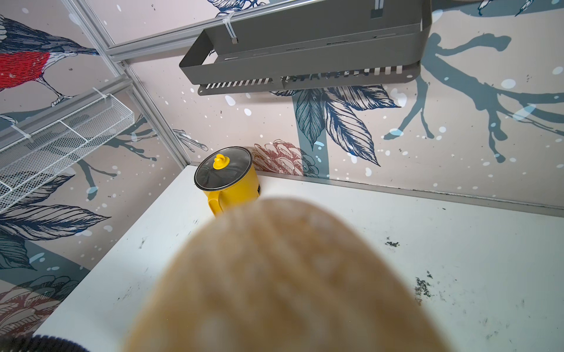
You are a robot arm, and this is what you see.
I'm curious how wide the yellow pot at column 226, row 177 is. Measure in millimeters.
Answer:
About 148 millimetres
Say how far the yellow pot at column 226, row 177 is from the handle at column 214, row 194. Measure in millimeters.
Answer:
About 53 millimetres
What depth does the camera see the handle at column 214, row 194 at, in millimeters?
Answer:
About 506 millimetres
